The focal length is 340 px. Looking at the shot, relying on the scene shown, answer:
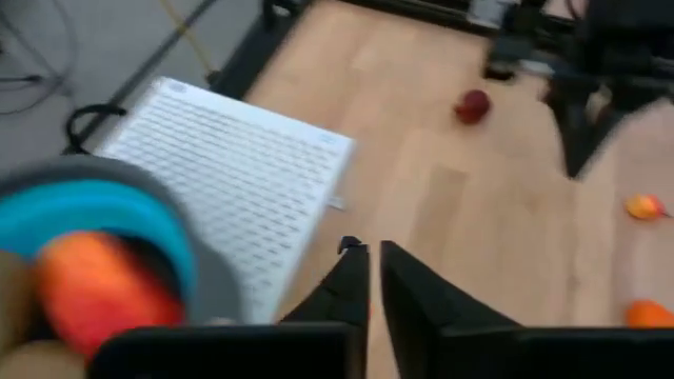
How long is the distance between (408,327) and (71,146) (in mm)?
1952

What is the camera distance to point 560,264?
15.74 inches

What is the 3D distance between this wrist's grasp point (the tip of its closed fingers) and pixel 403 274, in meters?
0.030

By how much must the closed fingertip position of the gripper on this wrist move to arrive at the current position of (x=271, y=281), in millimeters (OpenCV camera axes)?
(-63, 49, 151)

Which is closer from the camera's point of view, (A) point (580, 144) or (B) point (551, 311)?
(A) point (580, 144)

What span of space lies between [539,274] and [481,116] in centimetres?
22.2

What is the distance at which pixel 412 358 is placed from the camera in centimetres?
7.2

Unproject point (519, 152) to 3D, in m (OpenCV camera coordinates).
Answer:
(0.252, -0.057, 0.474)

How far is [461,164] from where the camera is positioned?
0.466 meters

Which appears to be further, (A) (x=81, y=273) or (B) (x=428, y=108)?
(B) (x=428, y=108)

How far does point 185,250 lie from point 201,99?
0.198m

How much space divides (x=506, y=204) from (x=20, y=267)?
0.474m

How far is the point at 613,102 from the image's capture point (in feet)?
0.815

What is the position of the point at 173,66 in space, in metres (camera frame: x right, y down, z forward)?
(-0.874, -0.663, 1.778)

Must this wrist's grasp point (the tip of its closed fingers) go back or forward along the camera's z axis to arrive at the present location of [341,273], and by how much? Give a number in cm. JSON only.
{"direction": "back", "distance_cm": 2.8}

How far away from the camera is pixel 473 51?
56.7 centimetres

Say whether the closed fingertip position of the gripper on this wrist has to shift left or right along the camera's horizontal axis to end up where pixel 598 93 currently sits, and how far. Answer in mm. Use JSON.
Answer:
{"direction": "right", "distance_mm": 191}

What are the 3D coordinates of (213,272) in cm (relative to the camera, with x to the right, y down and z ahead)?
(-6.8, 4.3, 18.3)

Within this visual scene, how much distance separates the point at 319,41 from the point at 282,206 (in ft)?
1.311

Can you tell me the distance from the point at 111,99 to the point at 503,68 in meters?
1.929

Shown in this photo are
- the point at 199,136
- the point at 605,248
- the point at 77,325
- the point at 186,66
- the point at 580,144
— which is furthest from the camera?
the point at 186,66

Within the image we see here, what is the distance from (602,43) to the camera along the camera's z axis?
0.247m

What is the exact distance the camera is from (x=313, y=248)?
414 mm

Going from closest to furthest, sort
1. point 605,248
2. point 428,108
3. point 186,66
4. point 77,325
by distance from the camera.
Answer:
point 77,325
point 605,248
point 428,108
point 186,66

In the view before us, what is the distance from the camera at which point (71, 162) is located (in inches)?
8.62

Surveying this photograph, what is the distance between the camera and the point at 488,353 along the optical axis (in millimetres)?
41

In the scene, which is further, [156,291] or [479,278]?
[479,278]
